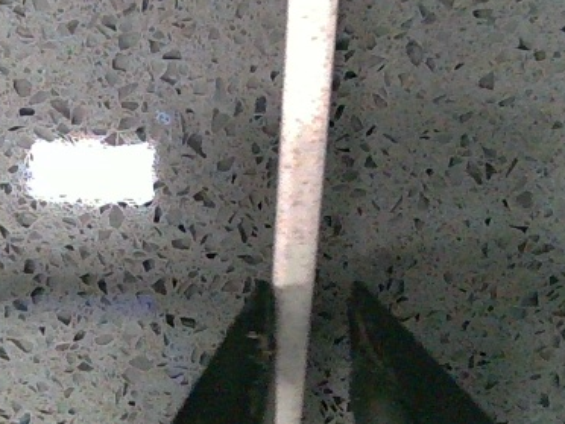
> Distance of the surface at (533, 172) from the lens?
97 millimeters
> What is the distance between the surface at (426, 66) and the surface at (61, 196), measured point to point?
61 millimeters
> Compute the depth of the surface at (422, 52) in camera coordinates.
91 millimeters
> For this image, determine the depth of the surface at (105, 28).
88 millimeters
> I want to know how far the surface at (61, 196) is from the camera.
97 millimeters
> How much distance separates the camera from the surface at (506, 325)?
107 millimeters
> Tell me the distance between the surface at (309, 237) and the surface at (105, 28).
45 millimeters
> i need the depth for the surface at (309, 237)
96 millimeters
